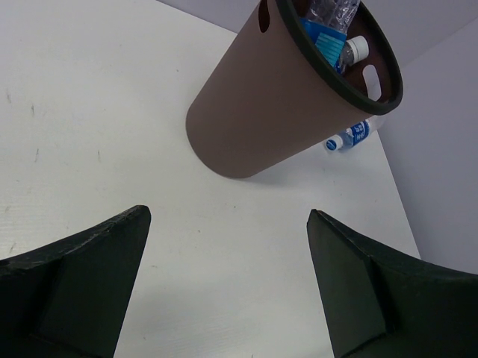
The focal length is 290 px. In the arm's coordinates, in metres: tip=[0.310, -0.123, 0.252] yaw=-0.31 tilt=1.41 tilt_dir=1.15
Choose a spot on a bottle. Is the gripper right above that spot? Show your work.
Bottle: at (327, 20)
Going straight down, the gripper lands at: (112, 279)
Error right in the picture: about 0.103 m
Error up in the picture: about 0.232 m
Picture right, in the arm's axes = (cos(yaw), sin(yaw)) = (cos(-0.31), sin(-0.31)) = (0.952, -0.305)
Picture up, in the arm's axes = (-sin(yaw), cos(yaw)) = (0.305, 0.952)
Move = error right * picture right + error up * picture up = 0.103 * (0.952, -0.305) + 0.232 * (0.305, 0.952) = (0.169, 0.189) m
Goal = tip + move = (0.310, -0.123) + (0.169, 0.189) = (0.479, 0.066) m
Length of the move = sqrt(0.169^2 + 0.189^2) = 0.254 m
Lined up (within 0.02 m)? 0.254 >= 0.02, so no
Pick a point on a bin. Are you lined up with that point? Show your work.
Bin: at (272, 100)
Going straight down, the gripper lands at: (112, 279)
Error right in the picture: about 0.083 m
Error up in the picture: about 0.163 m
Picture right, in the arm's axes = (cos(yaw), sin(yaw)) = (cos(-0.31), sin(-0.31)) = (0.952, -0.305)
Picture up, in the arm's axes = (-sin(yaw), cos(yaw)) = (0.305, 0.952)
Move = error right * picture right + error up * picture up = 0.083 * (0.952, -0.305) + 0.163 * (0.305, 0.952) = (0.129, 0.130) m
Goal = tip + move = (0.310, -0.123) + (0.129, 0.130) = (0.439, 0.007) m
Length of the move = sqrt(0.129^2 + 0.130^2) = 0.183 m
Lined up (within 0.02 m)? 0.183 >= 0.02, so no
